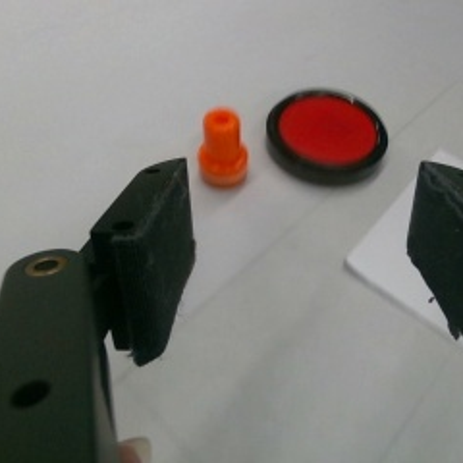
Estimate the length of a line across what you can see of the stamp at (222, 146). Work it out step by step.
Actual span ≈ 3.9 cm
Edges: (222, 108), (222, 188)
Span in the image = 188 - 108 = 80 px
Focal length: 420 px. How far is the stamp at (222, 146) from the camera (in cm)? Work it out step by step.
Depth = focal length × actual span / span in the image = 420 × 3.9 / 80 = 20.5 cm
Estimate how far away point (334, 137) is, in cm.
23.2
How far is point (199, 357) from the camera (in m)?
0.168
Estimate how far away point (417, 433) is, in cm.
15.9
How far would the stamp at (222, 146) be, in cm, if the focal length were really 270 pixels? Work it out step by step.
Depth = focal length × actual span / span in the image = 270 × 3.9 / 80 = 13.2 cm
